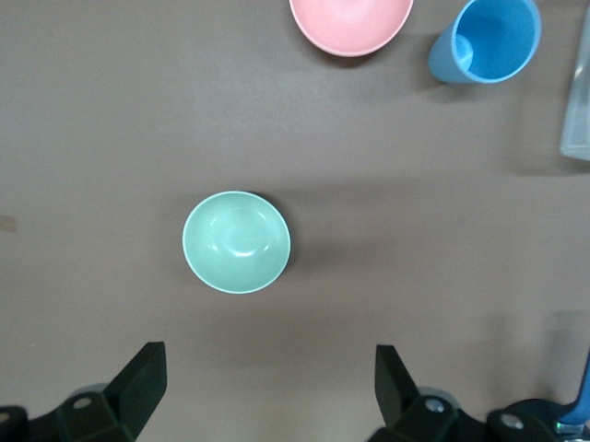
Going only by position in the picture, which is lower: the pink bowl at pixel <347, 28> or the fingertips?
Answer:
the fingertips
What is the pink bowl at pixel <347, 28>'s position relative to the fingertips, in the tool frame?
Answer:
right by 73 mm / up by 260 mm / forward by 290 mm
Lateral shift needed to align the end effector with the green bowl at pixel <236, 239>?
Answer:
left by 70 mm
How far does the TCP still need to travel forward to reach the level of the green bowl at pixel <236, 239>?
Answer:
332 mm
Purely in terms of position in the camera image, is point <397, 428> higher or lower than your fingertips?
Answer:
lower
